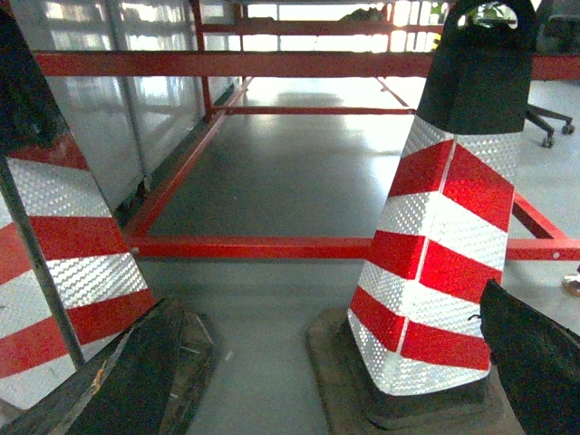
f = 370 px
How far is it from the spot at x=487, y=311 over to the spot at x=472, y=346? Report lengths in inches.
roughly 21 inches
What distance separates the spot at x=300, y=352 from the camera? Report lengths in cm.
roughly 76 centimeters
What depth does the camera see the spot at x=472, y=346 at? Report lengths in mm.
roughly 560 millimeters
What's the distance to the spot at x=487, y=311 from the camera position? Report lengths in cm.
roughly 10 centimeters
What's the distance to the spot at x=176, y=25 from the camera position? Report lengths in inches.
roughly 61 inches
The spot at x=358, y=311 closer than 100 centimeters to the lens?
yes
